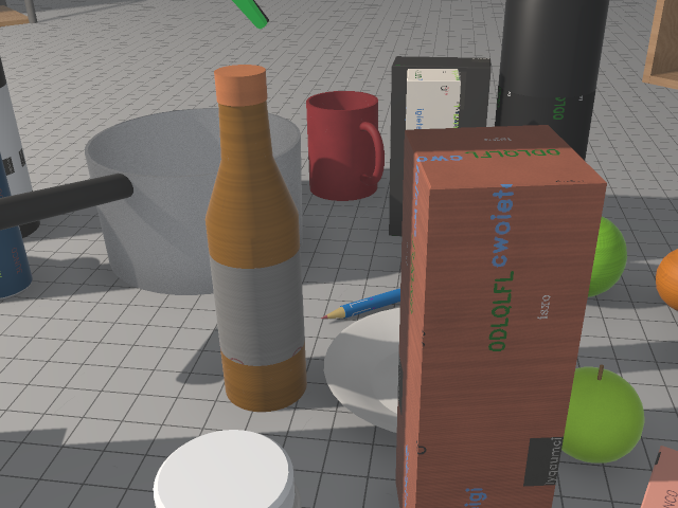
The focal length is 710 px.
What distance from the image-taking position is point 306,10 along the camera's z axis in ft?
6.63

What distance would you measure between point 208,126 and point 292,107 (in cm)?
41.3

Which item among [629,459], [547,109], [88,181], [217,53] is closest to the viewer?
[629,459]

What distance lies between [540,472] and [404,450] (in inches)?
2.97

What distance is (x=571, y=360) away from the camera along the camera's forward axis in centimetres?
30.7

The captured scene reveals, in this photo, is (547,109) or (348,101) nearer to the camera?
(547,109)

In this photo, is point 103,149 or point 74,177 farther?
point 74,177

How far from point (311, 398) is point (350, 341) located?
0.06 m

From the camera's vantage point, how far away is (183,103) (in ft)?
3.91

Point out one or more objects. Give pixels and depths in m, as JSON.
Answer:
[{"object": "pot", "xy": [156, 206], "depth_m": 0.595}, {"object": "marker", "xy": [366, 305], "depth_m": 0.599}, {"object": "box", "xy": [491, 312], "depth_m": 0.294}, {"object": "mug", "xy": [343, 145], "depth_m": 0.784}]

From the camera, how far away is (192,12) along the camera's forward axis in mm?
2027

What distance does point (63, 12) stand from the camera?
6.794 ft

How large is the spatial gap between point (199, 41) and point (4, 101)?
3.321 ft

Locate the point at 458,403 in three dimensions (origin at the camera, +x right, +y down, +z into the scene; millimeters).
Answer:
(53, 67, 315)

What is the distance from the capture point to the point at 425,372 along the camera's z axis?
30.6 cm

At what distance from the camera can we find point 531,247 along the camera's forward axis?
28.0 centimetres

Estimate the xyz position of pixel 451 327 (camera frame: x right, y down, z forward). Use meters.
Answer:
(0.047, 0.031, 0.296)

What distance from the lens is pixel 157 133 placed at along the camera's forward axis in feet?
2.45
